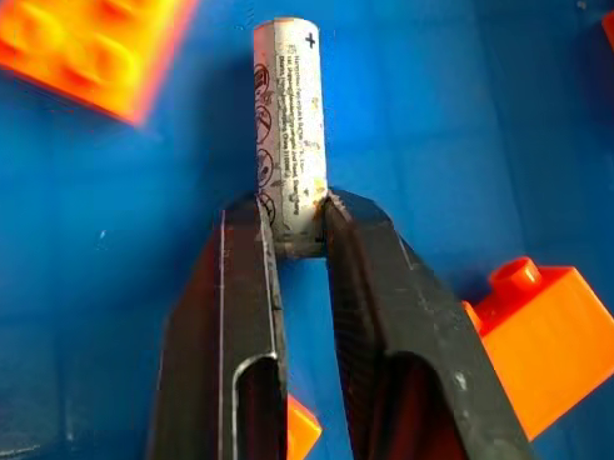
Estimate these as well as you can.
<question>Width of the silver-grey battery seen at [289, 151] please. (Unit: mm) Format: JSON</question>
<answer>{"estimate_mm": 13}</answer>
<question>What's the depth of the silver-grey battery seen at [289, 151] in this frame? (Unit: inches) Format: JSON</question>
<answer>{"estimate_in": 3.7}</answer>
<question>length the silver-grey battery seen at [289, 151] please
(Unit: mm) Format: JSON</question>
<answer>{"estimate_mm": 46}</answer>
